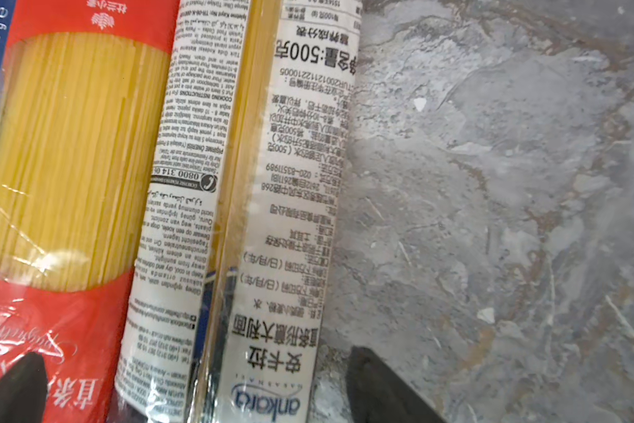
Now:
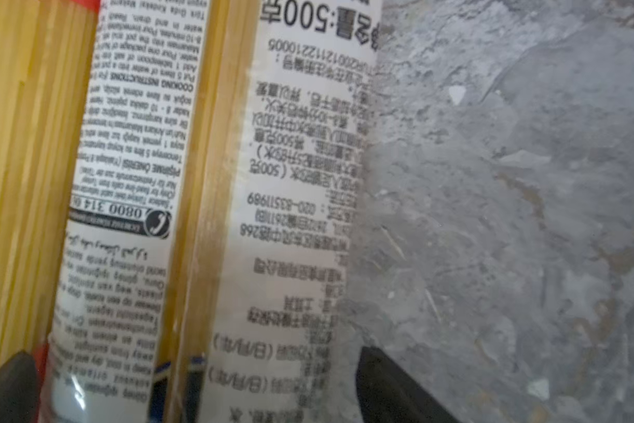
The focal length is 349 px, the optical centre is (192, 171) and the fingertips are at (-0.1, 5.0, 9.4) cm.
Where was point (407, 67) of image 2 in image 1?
[383, 86]
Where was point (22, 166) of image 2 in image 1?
[122, 150]
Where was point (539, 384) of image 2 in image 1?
[486, 311]
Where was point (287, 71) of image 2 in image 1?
[291, 88]
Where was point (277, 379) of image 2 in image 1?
[285, 283]
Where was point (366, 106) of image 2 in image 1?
[346, 110]
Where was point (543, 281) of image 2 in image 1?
[488, 236]
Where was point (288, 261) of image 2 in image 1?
[292, 207]
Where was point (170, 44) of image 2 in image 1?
[217, 72]
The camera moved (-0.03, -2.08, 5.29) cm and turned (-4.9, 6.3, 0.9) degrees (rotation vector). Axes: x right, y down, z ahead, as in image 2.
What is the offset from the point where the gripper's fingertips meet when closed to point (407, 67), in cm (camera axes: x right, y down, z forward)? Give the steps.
In image 1: (383, 86)
Lens distortion: small
With the camera's turn undone = (383, 86) rotated by (4.9, -6.3, -0.9) degrees = (338, 56)
Disparity in x = 338 - 407 = -69 px
Pixels from centre = 338 - 192 = 146 px
Depth = (focal length * move right - pixels from centre * move ahead) / disparity = (349 * (-0.03) - 146 * 5.29) / (-69) = (-10.47 - 772.34) / (-69) = -782.81 / (-69) = 11.3 cm
Right of the camera ≈ 7.0 cm
Down from the camera ≈ -3.2 cm
From the fingertips = (right, down, depth) - fingertips = (7.0, -3.2, 11.3) - (-0.1, 5.0, 9.4) = (7.1, -8.2, 1.9) cm
Between the fingers? no
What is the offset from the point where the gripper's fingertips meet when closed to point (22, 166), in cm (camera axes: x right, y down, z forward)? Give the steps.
In image 1: (122, 150)
Lens distortion: small
With the camera's turn undone = (122, 150) rotated by (4.9, -6.3, -0.9) degrees = (80, 120)
Disparity in x = 80 - 22 = 58 px
Pixels from centre = 80 - 192 = -112 px
Depth = (focal length * move right - pixels from centre * move ahead) / disparity = (349 * (-0.03) - (-112) * 5.29) / 58 = (-10.47 - (-592.48)) / 58 = 582.01 / 58 = 10.0 cm
Right of the camera = (x - centre x) * depth / focal length = (22 - 192) * 10.0 / 349 = -4.9 cm
Down from the camera = (y - centre y) * depth / focal length = (166 - 171) * 10.0 / 349 = -0.1 cm
From the fingertips = (right, down, depth) - fingertips = (-4.9, -0.1, 10.0) - (-0.1, 5.0, 9.4) = (-4.8, -5.1, 0.6) cm
Between the fingers? no
